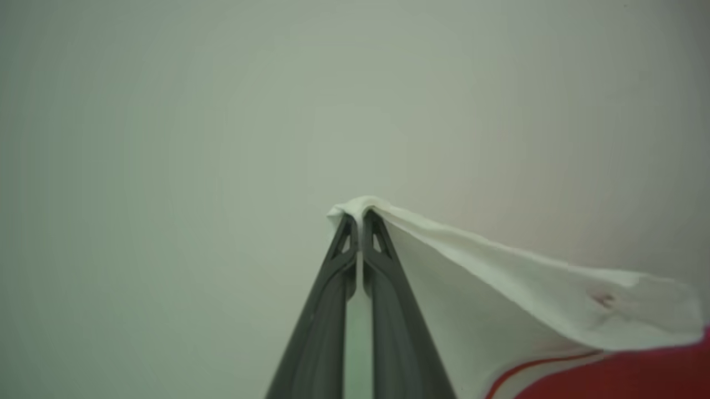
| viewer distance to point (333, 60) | 34 centimeters |
